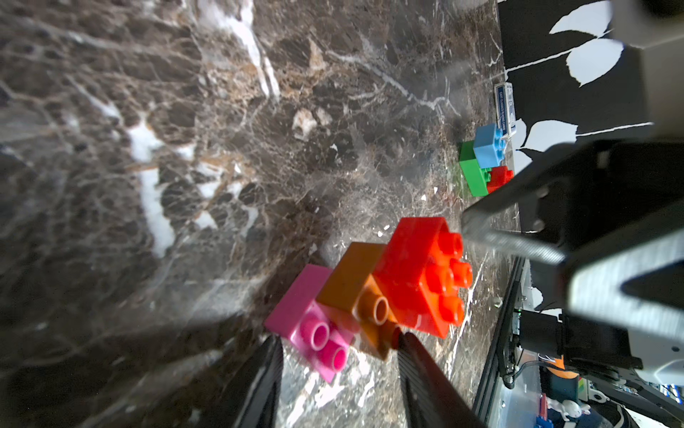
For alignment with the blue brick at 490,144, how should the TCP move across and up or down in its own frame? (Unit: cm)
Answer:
Right 16.5 centimeters, up 2.8 centimeters
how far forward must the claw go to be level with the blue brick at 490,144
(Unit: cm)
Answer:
19.5 centimeters
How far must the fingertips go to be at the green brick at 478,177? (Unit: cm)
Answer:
28.0 centimeters
